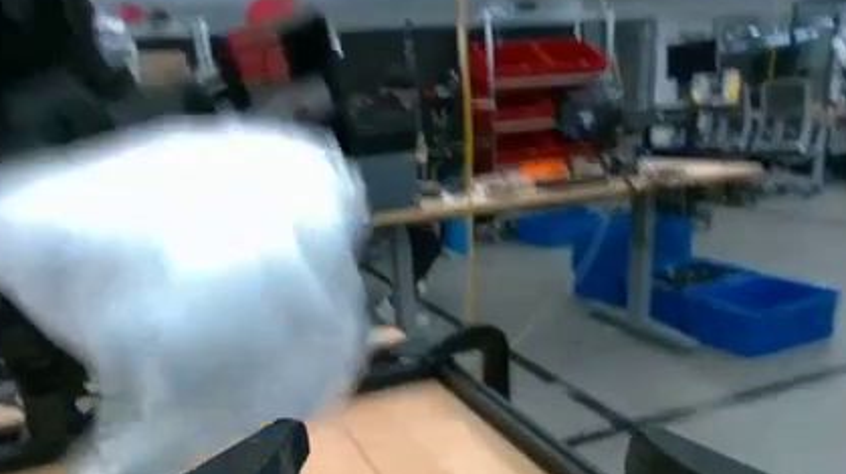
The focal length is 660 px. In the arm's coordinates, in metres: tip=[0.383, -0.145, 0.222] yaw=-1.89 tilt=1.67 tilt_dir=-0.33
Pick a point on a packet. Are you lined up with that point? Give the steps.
Packet: at (180, 253)
Where the gripper would land if lowered vertically: below the picture
Gap right in the picture ≈ -0.040 m
Gap up in the picture ≈ 0.001 m
Picture right, in the arm's axes = (cos(yaw), sin(yaw)) = (cos(-1.89), sin(-1.89)) = (-0.314, -0.949)
Picture up, in the arm's axes = (-sin(yaw), cos(yaw)) = (0.949, -0.314)
Move = gap right * picture right + gap up * picture up = -0.040 * (-0.314, -0.949) + 0.001 * (0.949, -0.314) = (0.014, 0.038) m
Goal = tip + move = (0.383, -0.145) + (0.014, 0.038) = (0.397, -0.107) m
Length of the move = sqrt(0.014^2 + 0.038^2) = 0.040 m
Lined up (within 0.02 m)? 0.040 >= 0.02, so no
